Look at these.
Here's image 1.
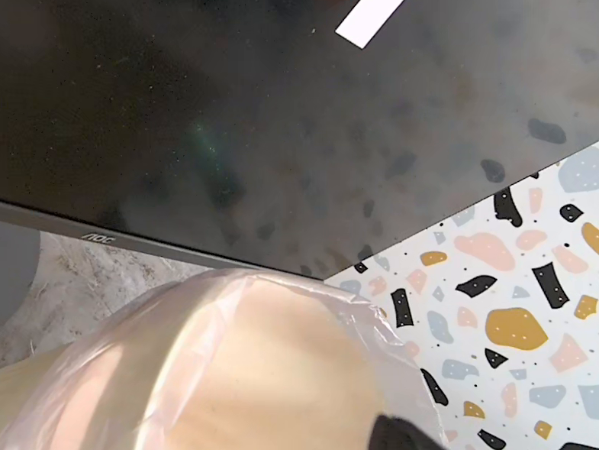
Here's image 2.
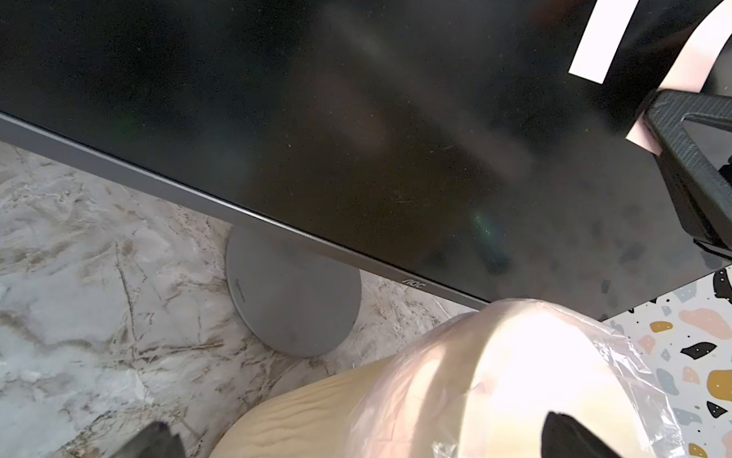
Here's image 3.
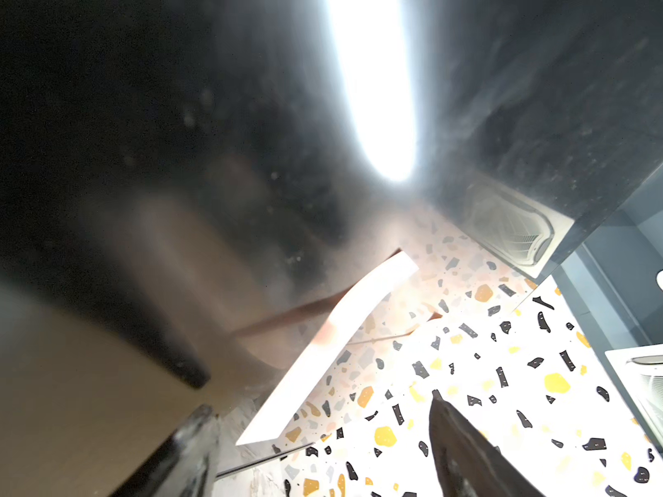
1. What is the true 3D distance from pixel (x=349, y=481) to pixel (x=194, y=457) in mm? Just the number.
883
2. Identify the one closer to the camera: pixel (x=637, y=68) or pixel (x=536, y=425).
pixel (x=637, y=68)
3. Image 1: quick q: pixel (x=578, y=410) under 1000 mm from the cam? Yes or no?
yes
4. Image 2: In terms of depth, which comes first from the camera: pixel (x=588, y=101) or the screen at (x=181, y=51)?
screen at (x=181, y=51)
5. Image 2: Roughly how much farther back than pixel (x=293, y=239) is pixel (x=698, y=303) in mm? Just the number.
413
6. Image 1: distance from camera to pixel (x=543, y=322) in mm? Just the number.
810
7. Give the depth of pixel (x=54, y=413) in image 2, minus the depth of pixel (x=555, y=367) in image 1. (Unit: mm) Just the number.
-518
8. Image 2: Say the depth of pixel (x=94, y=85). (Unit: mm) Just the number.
158
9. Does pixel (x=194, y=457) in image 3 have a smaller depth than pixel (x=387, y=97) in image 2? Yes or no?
yes
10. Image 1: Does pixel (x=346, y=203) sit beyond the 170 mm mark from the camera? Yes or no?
yes
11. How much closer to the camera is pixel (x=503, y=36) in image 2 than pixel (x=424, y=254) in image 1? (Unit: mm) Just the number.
703
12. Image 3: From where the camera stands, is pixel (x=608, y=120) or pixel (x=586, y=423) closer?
pixel (x=608, y=120)
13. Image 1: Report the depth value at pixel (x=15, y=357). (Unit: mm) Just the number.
418
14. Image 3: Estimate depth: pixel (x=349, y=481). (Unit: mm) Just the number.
755
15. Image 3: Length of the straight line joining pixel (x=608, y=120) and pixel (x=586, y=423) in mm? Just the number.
946
